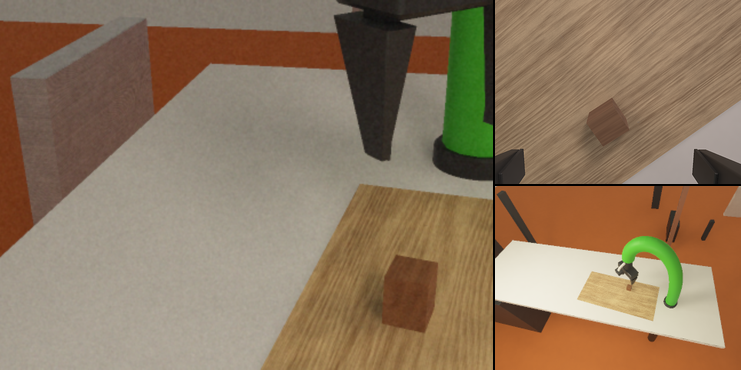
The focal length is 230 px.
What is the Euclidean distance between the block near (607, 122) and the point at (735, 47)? Roughly 16.5 cm
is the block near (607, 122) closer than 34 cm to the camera Yes
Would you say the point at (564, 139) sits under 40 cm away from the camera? Yes
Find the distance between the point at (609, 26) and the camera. Roughly 24.8 cm
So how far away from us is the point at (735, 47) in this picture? Roughly 26.0 cm
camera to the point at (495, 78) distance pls Roughly 25.3 cm
